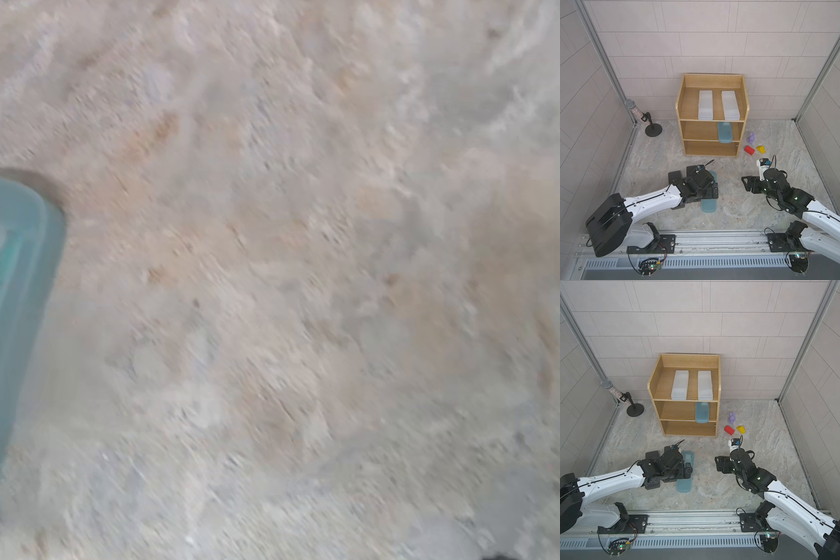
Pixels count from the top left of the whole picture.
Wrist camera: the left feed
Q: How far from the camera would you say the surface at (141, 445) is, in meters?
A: Looks like 0.258 meters.
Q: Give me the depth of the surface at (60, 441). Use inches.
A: 10.6 inches from the camera.
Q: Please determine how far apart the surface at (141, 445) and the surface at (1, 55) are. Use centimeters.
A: They're about 21.0 centimeters apart.
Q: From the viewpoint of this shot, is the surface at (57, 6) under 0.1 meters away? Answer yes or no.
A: no
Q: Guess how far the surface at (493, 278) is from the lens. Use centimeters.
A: That's 23.4 centimeters.
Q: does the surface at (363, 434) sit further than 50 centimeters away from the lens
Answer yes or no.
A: no
